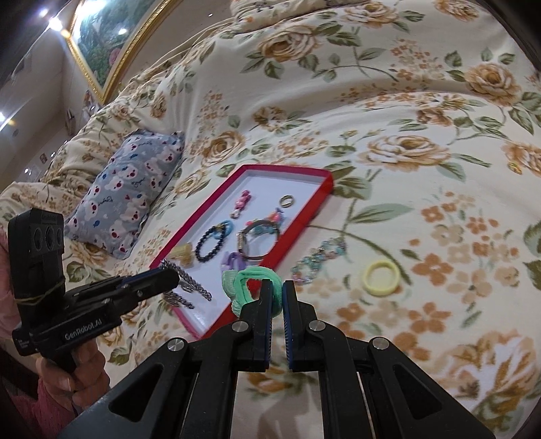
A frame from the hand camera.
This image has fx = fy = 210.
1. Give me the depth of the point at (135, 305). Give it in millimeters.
129mm
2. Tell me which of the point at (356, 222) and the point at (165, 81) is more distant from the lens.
the point at (165, 81)
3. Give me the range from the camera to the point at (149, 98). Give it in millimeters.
703mm
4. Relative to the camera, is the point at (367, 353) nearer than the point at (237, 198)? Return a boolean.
true
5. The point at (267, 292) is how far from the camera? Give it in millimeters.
106mm
